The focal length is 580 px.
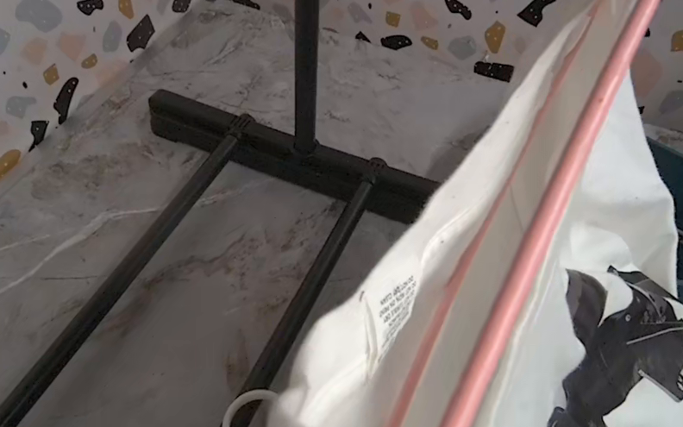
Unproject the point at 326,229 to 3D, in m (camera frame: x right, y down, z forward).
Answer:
(-0.017, 0.017, 0.594)

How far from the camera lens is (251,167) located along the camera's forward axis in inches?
25.33

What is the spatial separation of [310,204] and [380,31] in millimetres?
352

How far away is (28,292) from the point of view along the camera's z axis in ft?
1.724

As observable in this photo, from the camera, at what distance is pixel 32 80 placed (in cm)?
65.4

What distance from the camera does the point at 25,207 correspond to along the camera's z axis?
0.593m

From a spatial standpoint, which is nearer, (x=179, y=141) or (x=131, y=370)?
(x=131, y=370)

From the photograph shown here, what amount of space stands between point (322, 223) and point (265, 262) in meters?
0.074

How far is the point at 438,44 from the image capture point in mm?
840

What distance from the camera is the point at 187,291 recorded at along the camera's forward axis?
21.05 inches

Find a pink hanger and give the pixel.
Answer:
(580, 141)

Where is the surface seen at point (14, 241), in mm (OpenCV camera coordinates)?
(-326, 27, 565)

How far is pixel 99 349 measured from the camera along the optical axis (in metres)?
0.492

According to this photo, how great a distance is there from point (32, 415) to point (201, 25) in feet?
1.820

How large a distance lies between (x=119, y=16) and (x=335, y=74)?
0.289m

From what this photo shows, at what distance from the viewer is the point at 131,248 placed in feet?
1.858

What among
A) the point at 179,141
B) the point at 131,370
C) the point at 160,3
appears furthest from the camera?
the point at 160,3
